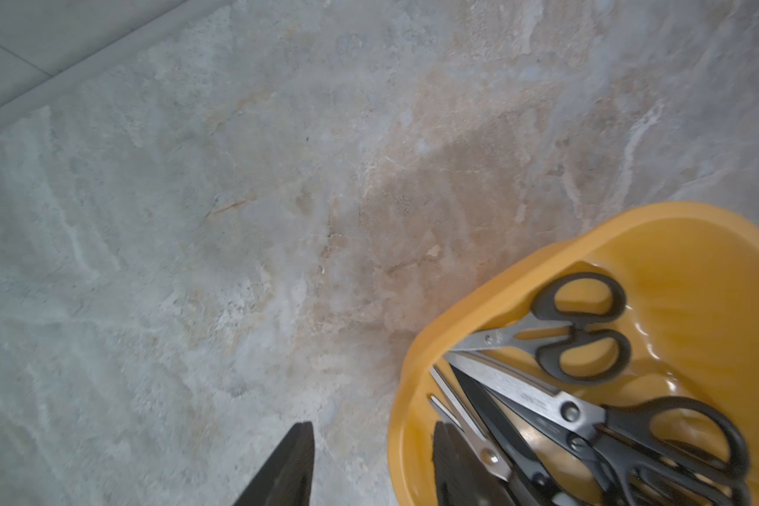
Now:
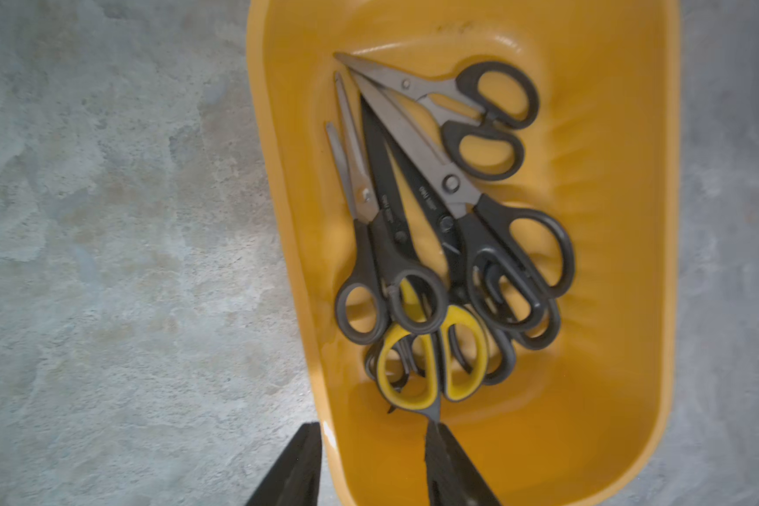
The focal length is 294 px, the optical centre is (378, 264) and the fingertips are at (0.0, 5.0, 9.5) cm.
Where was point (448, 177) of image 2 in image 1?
[564, 407]
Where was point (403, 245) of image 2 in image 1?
[545, 488]
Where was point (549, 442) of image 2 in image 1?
out of view
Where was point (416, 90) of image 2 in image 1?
[501, 338]
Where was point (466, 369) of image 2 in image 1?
out of view
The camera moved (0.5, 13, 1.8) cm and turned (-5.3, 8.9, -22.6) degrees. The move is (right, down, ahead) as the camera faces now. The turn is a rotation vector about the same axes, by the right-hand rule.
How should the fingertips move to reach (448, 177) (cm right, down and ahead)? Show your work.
Same point in image 1: (564, 407)
Lens distortion: small
With the camera's turn undone = (564, 407) rotated by (5.3, -8.9, 22.6) degrees = (445, 412)
Disparity in y = 412 - 177 = 235 px
Pixels from centre = 412 - 264 = 148 px
Depth = (focal length × move down - pixels from centre × move ahead) / disparity = (294 × 13 - 148 × 1.8) / 235 = (3822 - 266.4) / 235 = 3555.6 / 235 = 15.1 cm
Right of the camera ≈ 3.6 cm
Down from the camera ≈ -4.2 cm
Offset = (right, down, depth) - fingertips = (3.6, -4.2, 15.1) - (0.0, 5.0, 9.5) = (3.6, -9.2, 5.6) cm
Between the fingers? no
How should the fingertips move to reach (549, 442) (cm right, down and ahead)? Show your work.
Same point in image 1: out of view, so can't triangulate
Estimated depth ≈ 16.5 cm
Right of the camera ≈ 9.7 cm
Down from the camera ≈ 9.4 cm
Offset = (right, down, depth) - fingertips = (9.7, 9.4, 16.5) - (0.0, 5.0, 9.5) = (9.7, 4.4, 7.0) cm
Between the fingers? no
